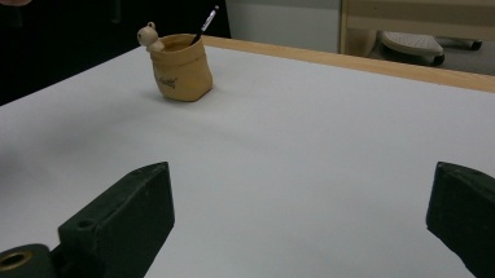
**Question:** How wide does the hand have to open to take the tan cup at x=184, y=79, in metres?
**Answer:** 0.078 m

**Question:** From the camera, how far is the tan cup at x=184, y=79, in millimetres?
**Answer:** 393 mm

